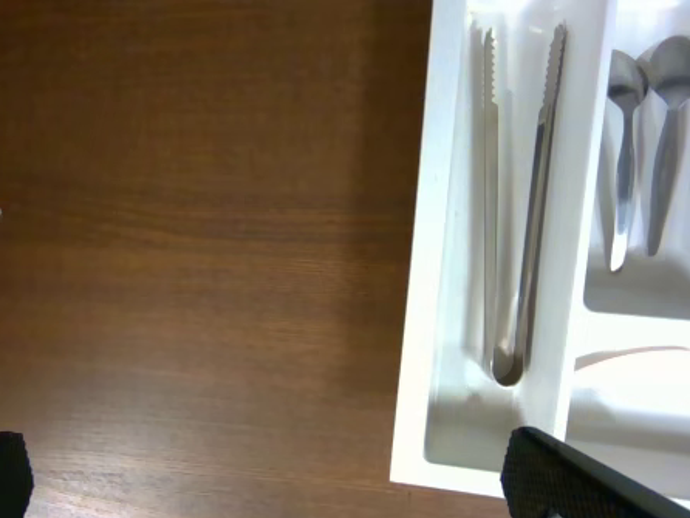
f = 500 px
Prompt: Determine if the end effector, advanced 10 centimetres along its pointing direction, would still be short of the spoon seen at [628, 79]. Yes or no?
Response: Yes

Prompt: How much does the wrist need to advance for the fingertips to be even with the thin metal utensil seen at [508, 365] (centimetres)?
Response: 20.6 centimetres from the fingertips.

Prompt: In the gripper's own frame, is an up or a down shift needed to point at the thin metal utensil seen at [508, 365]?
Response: You'd move down.

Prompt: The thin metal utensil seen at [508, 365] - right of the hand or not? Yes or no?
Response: Yes

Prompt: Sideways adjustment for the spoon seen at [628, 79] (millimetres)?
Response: Estimate: 219 millimetres to the right.

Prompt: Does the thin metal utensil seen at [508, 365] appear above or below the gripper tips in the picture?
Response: In the picture, the thin metal utensil seen at [508, 365] is above the gripper tips.

